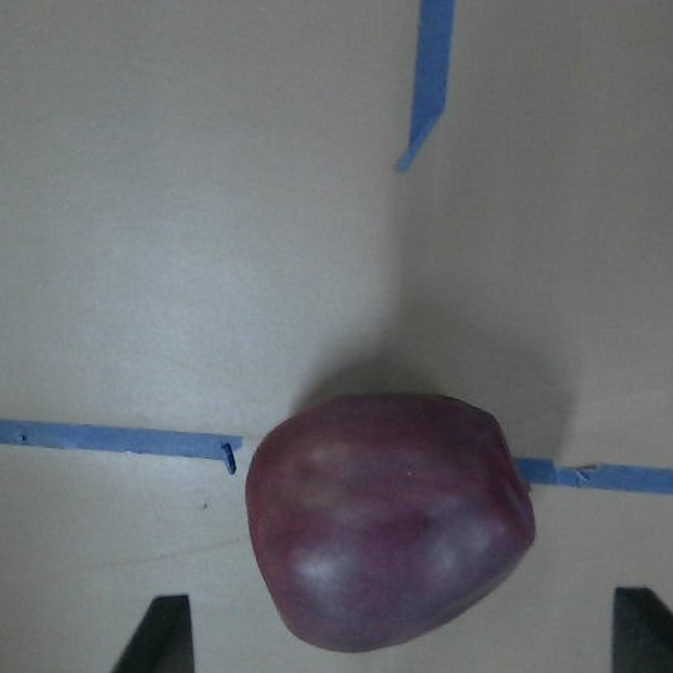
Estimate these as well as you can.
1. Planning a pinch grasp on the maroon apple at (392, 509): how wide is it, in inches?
3.2 inches, roughly.
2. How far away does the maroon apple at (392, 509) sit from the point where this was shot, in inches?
The depth is 7.8 inches.
